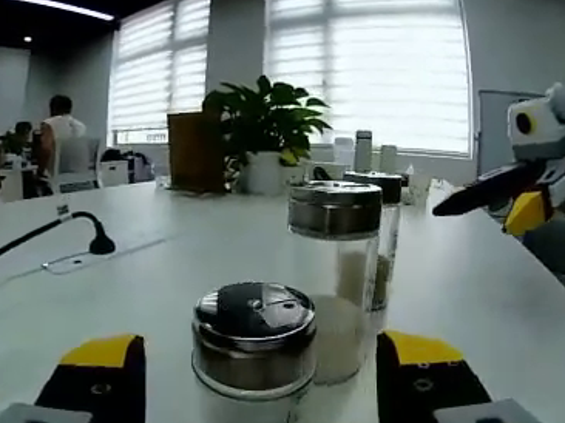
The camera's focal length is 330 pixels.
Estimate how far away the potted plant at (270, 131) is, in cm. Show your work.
Actual span ≈ 30.3 cm
Edge pixels: (225, 147), (321, 115)
Span in the image = √((321 − 225)² + (147 − 115)²) = 101 px
Depth = focal length × actual span / span in the image = 330 × 30.3 / 101 = 99.0 cm
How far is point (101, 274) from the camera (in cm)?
32.8
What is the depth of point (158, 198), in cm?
85.7
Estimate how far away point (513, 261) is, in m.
0.36
